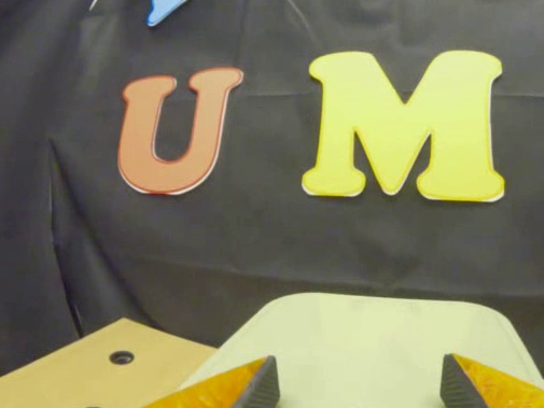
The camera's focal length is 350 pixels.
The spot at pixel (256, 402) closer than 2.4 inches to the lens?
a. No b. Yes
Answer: a.
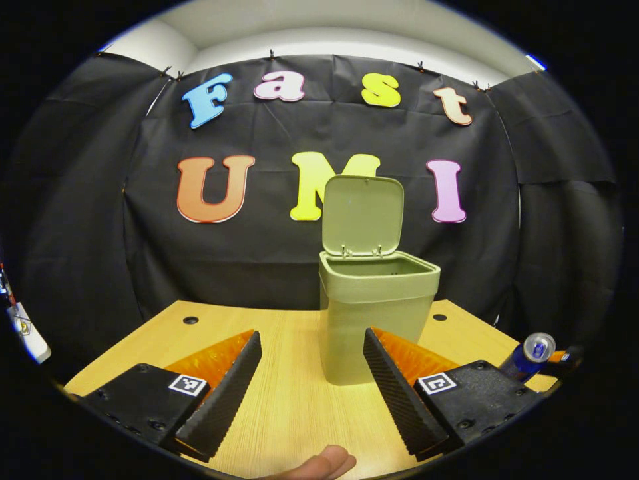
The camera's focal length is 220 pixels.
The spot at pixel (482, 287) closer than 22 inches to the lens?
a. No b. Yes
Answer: a.
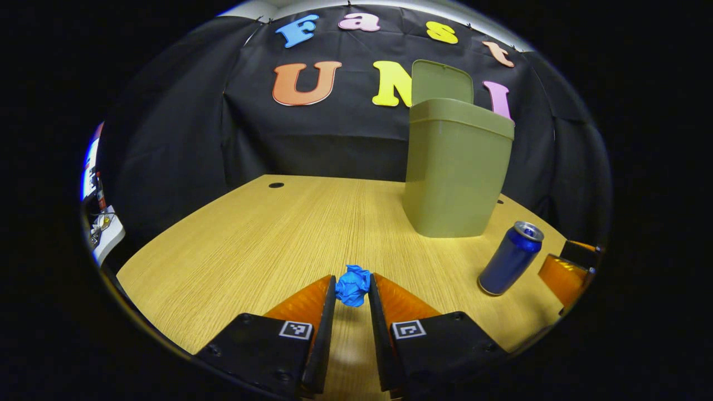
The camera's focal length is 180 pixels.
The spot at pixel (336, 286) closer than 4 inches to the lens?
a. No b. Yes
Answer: a.
